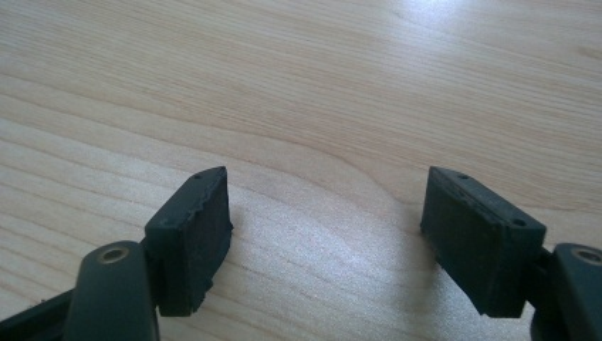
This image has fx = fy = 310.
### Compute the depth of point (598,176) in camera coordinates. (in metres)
approximately 0.118m

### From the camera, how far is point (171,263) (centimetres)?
approximately 6.3cm

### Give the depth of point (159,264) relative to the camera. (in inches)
approximately 2.5in

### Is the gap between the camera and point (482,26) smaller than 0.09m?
no

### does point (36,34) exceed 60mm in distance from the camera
yes

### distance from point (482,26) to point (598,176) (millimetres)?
approximately 91mm

